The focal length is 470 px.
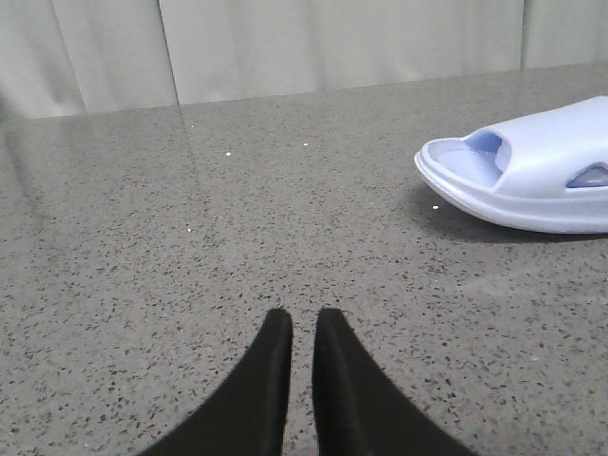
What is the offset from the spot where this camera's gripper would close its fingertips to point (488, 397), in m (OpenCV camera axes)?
(0.071, 0.039, 0.066)

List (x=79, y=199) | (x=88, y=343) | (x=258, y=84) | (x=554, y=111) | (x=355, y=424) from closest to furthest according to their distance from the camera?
(x=355, y=424), (x=88, y=343), (x=554, y=111), (x=79, y=199), (x=258, y=84)

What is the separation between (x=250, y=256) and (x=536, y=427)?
169 mm

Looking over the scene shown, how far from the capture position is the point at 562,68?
1.910 ft

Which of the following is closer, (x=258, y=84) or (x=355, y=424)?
(x=355, y=424)

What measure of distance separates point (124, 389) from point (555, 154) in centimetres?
24.6

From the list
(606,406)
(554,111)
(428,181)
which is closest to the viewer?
(606,406)

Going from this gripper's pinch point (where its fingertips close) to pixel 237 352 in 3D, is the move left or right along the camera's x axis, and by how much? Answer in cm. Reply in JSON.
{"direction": "left", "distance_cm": 3.0}

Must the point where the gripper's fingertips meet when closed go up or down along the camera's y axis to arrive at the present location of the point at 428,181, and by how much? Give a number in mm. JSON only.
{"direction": "up", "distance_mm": 49}

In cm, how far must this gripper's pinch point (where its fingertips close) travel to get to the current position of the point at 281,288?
13.7

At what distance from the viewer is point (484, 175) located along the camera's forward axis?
0.289m

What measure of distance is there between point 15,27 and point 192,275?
484 millimetres

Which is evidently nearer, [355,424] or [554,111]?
[355,424]

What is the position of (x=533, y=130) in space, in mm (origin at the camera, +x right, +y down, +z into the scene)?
(136, -47, 280)

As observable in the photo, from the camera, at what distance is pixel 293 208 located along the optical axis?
0.331 m

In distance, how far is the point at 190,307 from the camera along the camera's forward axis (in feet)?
0.809

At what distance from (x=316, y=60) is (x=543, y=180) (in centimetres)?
39.5

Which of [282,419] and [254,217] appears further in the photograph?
[254,217]

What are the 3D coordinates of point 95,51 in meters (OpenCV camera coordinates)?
(-0.256, -0.193, 0.579)

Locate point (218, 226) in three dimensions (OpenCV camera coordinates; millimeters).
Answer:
(-59, 12, 318)

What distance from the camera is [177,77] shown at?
23.31 inches

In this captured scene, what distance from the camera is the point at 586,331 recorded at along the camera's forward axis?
0.207 meters

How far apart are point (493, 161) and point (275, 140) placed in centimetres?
21.9

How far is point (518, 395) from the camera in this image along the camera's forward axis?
182 millimetres

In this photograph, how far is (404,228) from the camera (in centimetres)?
29.4

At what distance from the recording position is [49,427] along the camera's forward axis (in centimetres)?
18.9

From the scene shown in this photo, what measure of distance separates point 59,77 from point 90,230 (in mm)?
358
